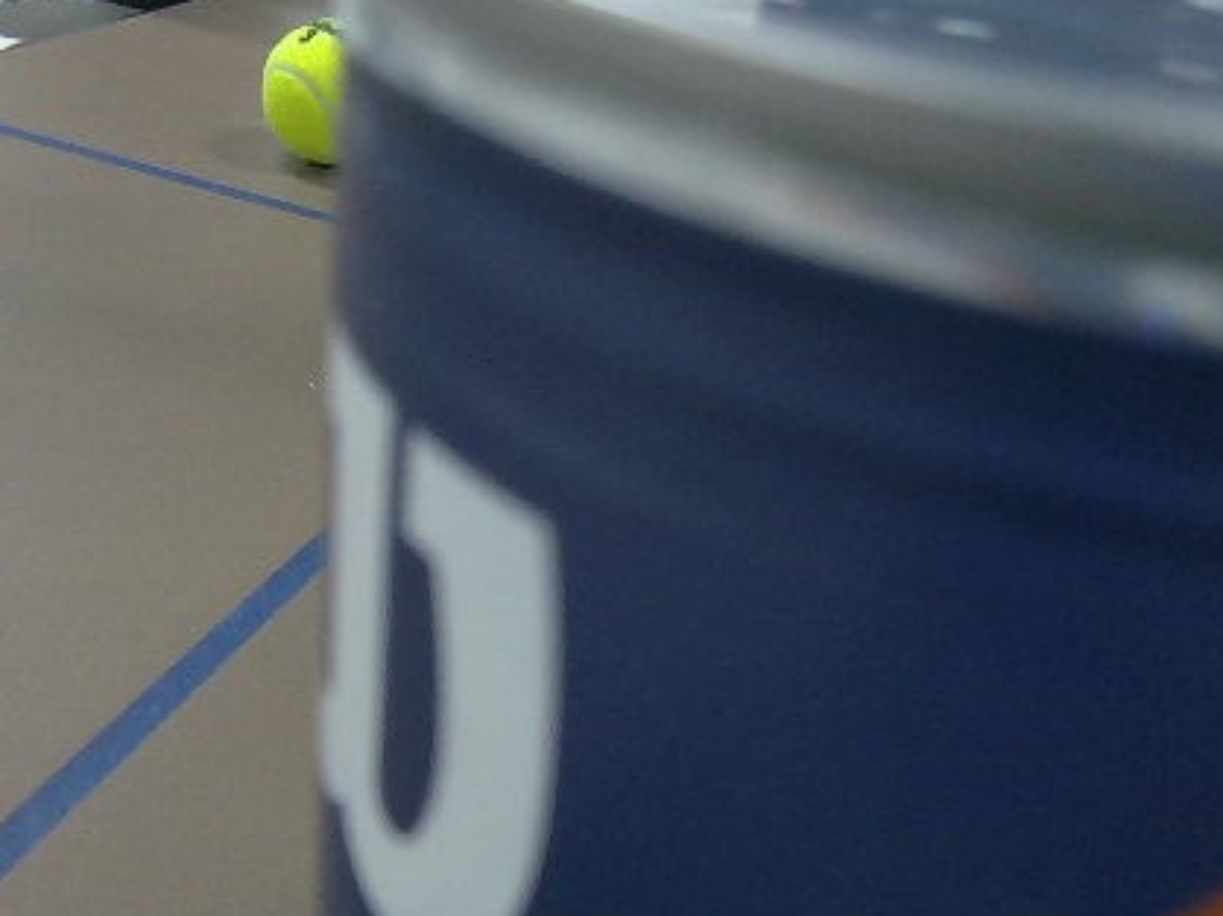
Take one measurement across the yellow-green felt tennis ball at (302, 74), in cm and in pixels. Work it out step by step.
Physical span ≈ 5.9 cm
Edge pixels: (302, 27), (302, 159)
Span in the image = 159 − 27 = 132 px
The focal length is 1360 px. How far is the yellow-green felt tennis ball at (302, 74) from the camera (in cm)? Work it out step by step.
Depth = focal length × physical span / span in the image = 1360 × 5.9 / 132 = 60.8 cm
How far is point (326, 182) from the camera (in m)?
0.643
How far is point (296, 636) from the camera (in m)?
0.351
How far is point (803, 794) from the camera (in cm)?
11.6
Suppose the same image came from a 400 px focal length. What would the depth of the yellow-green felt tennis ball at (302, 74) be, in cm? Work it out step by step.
Depth = focal length × physical span / span in the image = 400 × 5.9 / 132 = 17.9 cm
